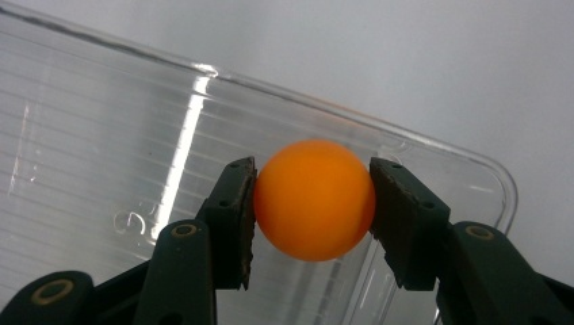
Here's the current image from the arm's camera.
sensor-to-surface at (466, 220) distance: 15 cm.
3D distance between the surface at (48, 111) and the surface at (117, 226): 7 cm.
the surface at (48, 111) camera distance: 16 cm.
